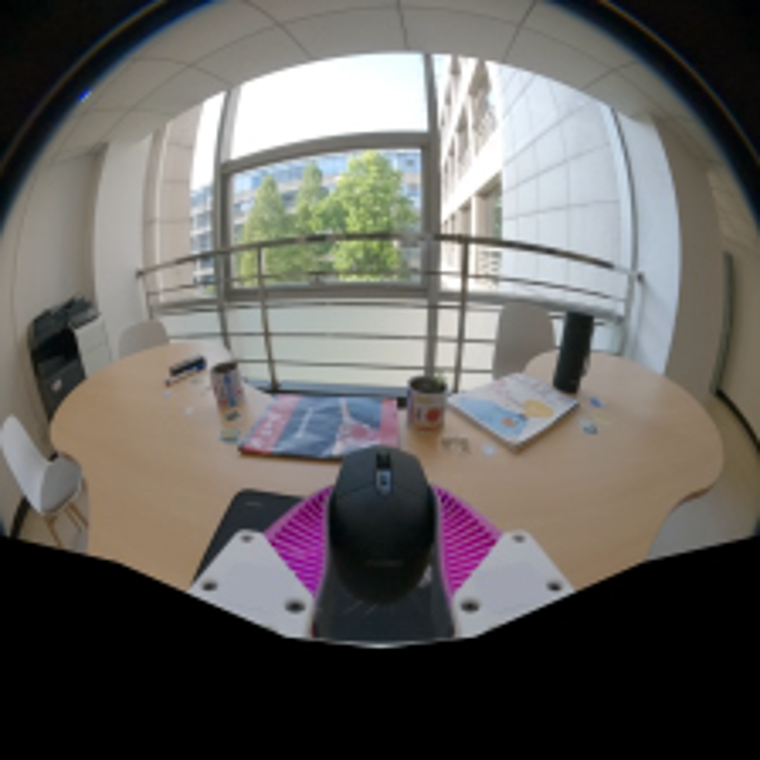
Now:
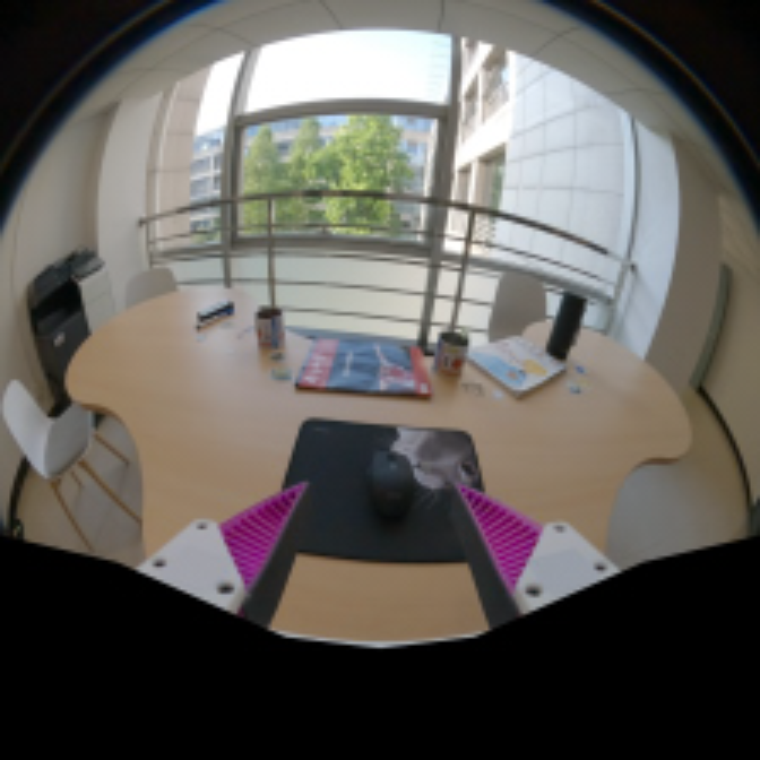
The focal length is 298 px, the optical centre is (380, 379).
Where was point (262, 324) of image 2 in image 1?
[217, 379]
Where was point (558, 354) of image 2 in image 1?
[566, 388]
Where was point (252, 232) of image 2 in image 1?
[245, 283]
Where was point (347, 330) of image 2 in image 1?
[348, 382]
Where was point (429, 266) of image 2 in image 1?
[427, 307]
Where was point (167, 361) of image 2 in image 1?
[133, 417]
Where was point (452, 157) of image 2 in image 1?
[439, 187]
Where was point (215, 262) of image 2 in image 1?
[211, 316]
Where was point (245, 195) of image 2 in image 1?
[237, 245]
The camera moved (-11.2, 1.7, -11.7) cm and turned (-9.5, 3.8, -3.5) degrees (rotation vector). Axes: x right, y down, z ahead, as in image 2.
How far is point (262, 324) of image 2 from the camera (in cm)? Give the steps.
In image 1: (217, 379)
Lens distortion: too large to triangulate
Estimated depth ≈ 66.7 cm
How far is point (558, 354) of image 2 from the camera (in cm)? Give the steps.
In image 1: (566, 388)
Lens distortion: too large to triangulate
Estimated depth ≈ 79.2 cm
